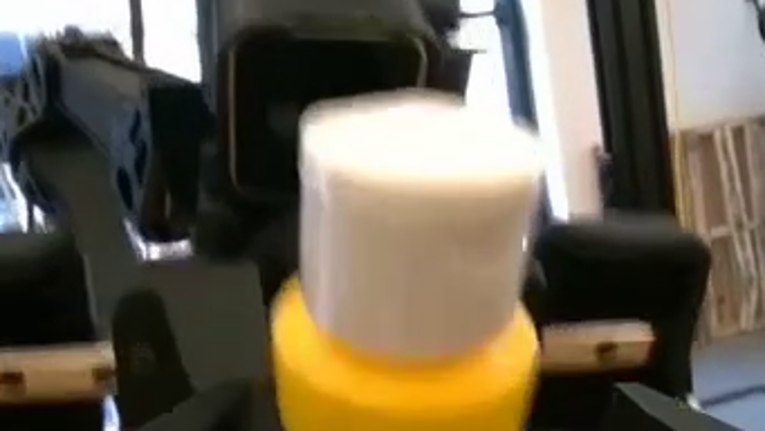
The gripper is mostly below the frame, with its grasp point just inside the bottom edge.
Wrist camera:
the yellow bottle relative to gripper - left by 0.5 cm; up by 2.4 cm; back by 2.6 cm
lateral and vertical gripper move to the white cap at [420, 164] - left by 0.4 cm; up by 4.2 cm
